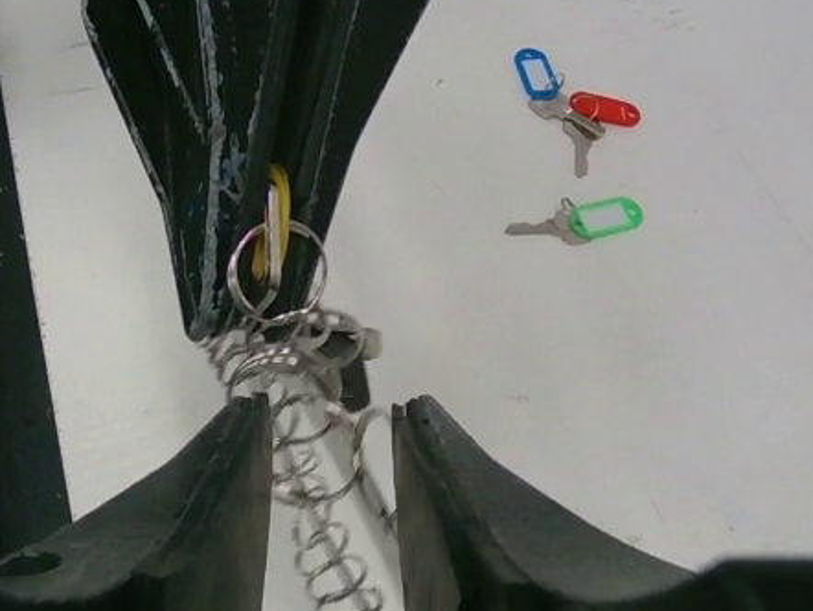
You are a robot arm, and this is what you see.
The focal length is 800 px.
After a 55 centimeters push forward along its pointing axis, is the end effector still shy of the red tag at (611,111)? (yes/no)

No

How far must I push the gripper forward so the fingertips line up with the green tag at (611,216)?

26.8 centimeters

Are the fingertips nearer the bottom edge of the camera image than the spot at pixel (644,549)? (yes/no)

No

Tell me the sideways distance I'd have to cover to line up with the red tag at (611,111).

Right: 17.8 centimeters

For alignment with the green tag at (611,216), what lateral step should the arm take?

Right: 16.4 centimeters

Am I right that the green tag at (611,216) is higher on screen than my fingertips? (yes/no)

Yes

